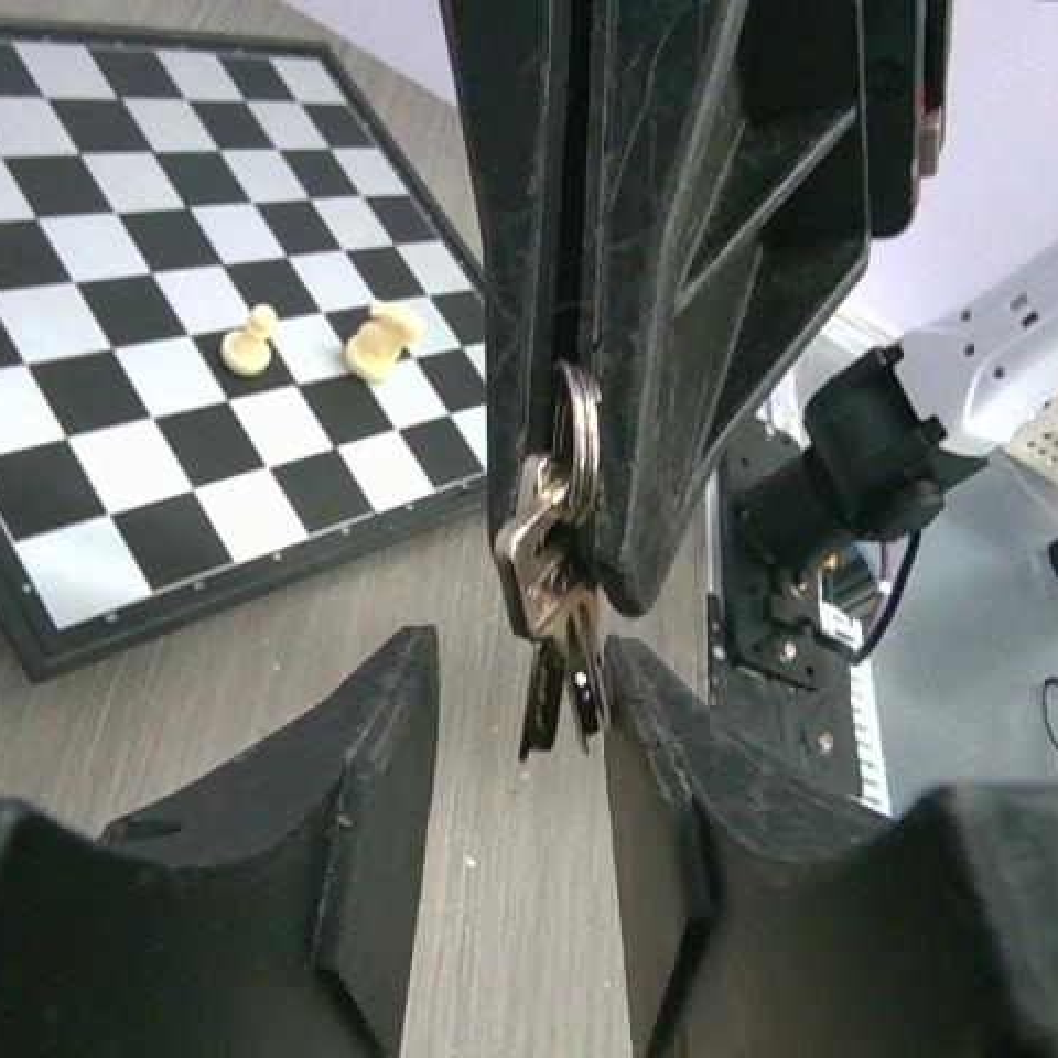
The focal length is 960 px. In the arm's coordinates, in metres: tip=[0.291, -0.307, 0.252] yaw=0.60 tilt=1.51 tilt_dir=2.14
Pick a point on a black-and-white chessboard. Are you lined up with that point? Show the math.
Black-and-white chessboard: at (62, 188)
Where the gripper would land, going straight down: (512, 648)
Gap right in the image: about -0.122 m
Gap up in the image: about 0.300 m
Image right, in the arm's axes = (cos(yaw), sin(yaw)) = (cos(0.60), sin(0.60)) = (0.825, 0.565)
Image up, in the arm's axes = (-sin(yaw), cos(yaw)) = (-0.565, 0.825)
Move = gap right * image right + gap up * image up = -0.122 * (0.825, 0.565) + 0.300 * (-0.565, 0.825) = (-0.270, 0.179) m
Target = tip + move = (0.291, -0.307) + (-0.270, 0.179) = (0.021, -0.128) m
Length of the move = sqrt((-0.270)^2 + 0.179^2) = 0.324 m
Lined up (within 0.02 m)? 0.324 >= 0.02, so no
